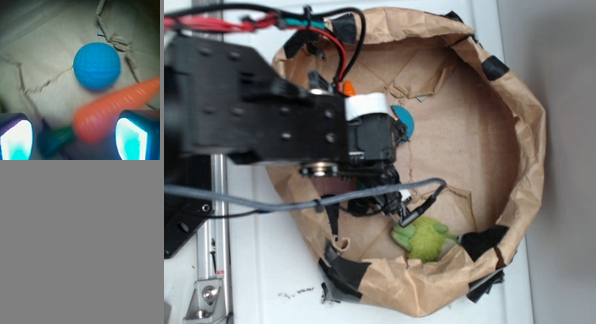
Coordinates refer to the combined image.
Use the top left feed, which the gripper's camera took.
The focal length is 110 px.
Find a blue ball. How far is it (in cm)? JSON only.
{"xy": [97, 65], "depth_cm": 8.7}
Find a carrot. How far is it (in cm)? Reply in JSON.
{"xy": [118, 107], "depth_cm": 8.9}
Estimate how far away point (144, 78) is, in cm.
10.8
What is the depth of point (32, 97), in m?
0.113
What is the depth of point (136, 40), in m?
0.115
